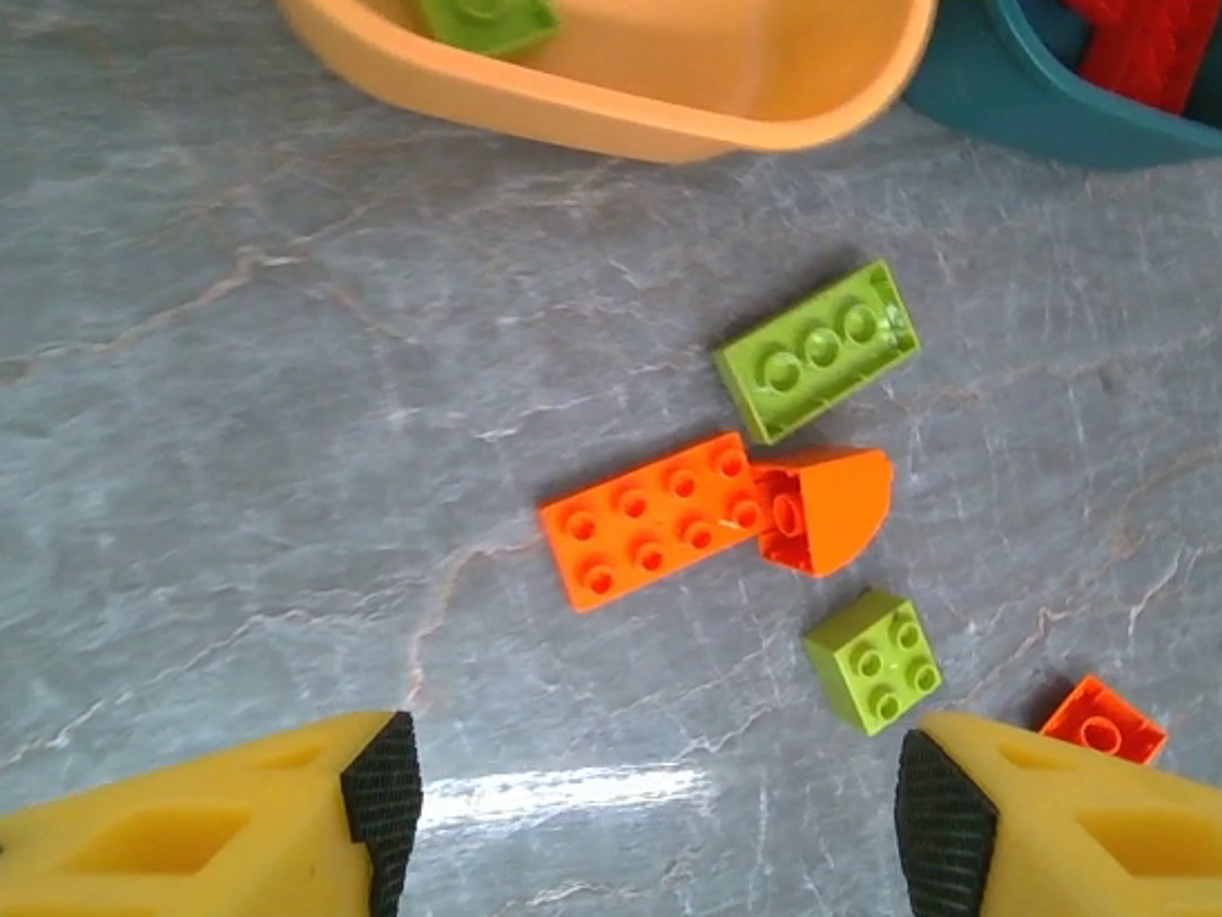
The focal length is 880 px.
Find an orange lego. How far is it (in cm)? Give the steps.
Location: (625, 532)
Opposite edges: (557, 561), (752, 484)
Span in the image = √((752 - 557)² + (561 - 484)²) = 210 px
Actual span ≈ 6.2 cm
Distance from the camera = focal length · actual span / span in the image = 880 · 6.2 / 210 = 26.0 cm
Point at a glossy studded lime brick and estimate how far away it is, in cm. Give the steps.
Location: (828, 346)
Opposite edges: (794, 305), (846, 397)
Span in the image = √((846 - 794)² + (397 - 305)²) = 106 px
Actual span ≈ 3.2 cm
Distance from the camera = focal length · actual span / span in the image = 880 · 3.2 / 106 = 26.6 cm
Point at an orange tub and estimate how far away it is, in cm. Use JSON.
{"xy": [734, 18], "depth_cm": 26.1}
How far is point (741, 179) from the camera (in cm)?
26.9
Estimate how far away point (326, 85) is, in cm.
22.2
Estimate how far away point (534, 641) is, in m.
0.247
